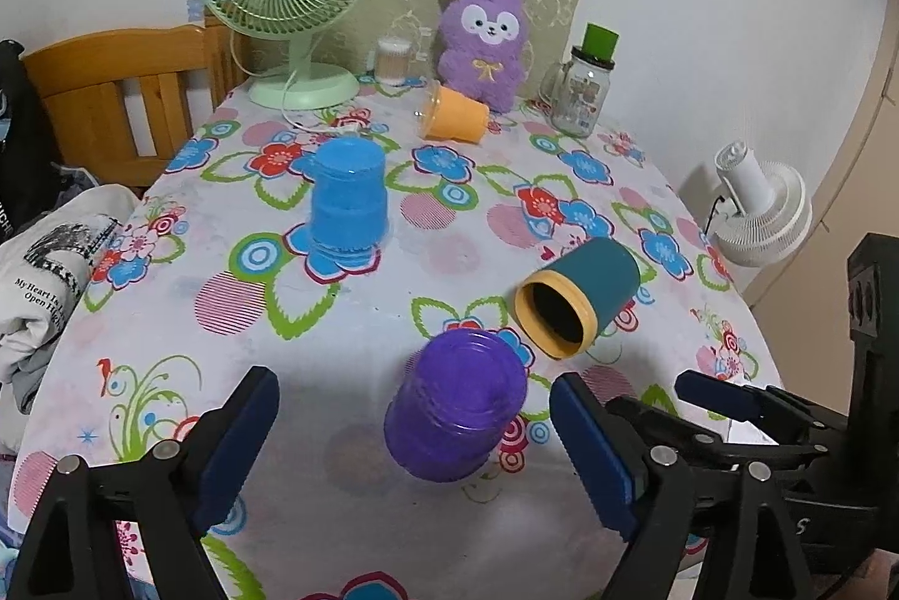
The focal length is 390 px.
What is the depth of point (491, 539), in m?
0.177
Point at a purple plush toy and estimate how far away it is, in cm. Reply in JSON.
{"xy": [486, 37], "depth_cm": 49.8}
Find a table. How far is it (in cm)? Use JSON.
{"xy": [346, 325], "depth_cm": 27.0}
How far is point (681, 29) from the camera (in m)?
0.512
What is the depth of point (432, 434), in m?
0.161
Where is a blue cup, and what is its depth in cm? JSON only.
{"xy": [349, 203], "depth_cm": 28.1}
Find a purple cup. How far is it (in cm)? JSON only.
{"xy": [458, 406], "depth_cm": 15.4}
